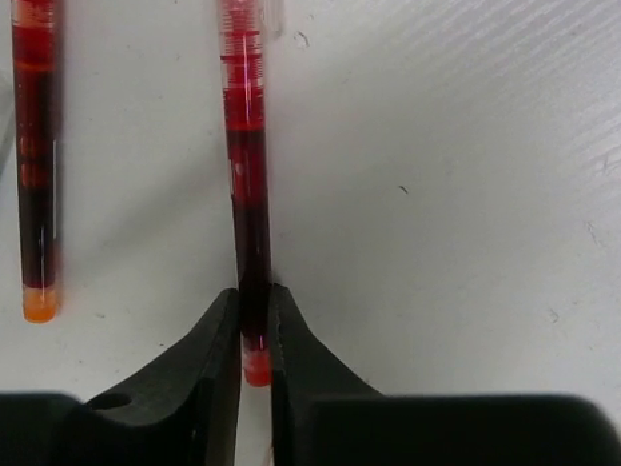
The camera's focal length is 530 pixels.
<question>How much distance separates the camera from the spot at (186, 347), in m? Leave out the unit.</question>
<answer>0.097</answer>
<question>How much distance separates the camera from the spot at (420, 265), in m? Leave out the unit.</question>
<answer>0.141</answer>
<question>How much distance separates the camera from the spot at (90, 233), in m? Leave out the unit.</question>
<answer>0.148</answer>
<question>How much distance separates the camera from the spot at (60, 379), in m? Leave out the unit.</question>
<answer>0.173</answer>
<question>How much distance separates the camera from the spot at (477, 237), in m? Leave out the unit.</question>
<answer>0.136</answer>
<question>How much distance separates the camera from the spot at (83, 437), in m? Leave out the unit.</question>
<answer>0.036</answer>
